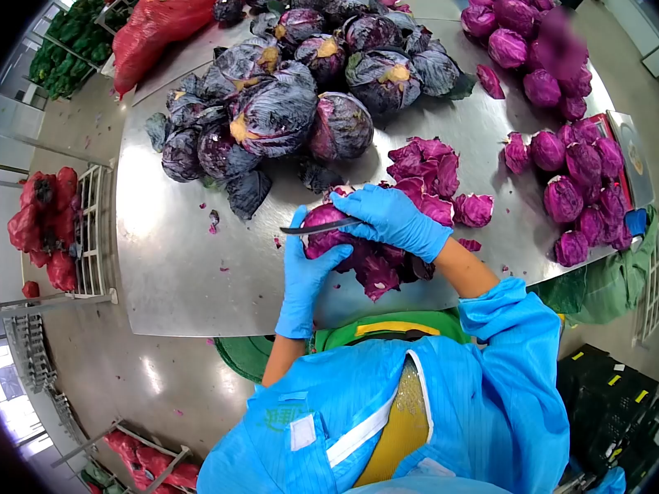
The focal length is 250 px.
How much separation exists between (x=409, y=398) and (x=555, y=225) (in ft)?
1.808

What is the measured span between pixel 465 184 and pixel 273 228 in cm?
40.4

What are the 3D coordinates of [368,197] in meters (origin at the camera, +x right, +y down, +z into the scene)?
(0.051, -0.066, 0.330)

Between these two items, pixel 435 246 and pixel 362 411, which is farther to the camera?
pixel 435 246

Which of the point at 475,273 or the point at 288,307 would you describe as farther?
the point at 288,307

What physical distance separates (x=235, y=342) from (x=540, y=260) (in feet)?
3.058

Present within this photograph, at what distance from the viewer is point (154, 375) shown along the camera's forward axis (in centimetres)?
140.5

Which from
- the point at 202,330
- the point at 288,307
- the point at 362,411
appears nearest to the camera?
the point at 362,411

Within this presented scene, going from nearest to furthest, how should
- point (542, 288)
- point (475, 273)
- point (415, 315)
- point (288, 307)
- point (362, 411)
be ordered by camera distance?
1. point (362, 411)
2. point (475, 273)
3. point (288, 307)
4. point (415, 315)
5. point (542, 288)

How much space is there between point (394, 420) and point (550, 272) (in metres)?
0.530

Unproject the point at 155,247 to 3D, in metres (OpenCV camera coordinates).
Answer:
(-0.454, 0.005, 0.548)

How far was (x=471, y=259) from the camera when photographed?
314 mm

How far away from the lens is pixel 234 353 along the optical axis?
729 millimetres

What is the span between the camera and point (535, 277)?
432 millimetres

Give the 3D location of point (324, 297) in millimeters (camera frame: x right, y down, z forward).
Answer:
(-14, 129, 637)

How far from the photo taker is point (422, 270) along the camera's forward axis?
1.477 feet

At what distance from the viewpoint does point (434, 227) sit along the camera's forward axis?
1.100 feet

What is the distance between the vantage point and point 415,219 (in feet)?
1.089

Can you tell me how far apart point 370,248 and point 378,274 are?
0.178 ft

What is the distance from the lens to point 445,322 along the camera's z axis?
1.408 feet

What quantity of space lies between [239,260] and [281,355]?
239mm

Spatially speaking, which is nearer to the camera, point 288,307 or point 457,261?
point 457,261

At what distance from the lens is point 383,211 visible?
315mm
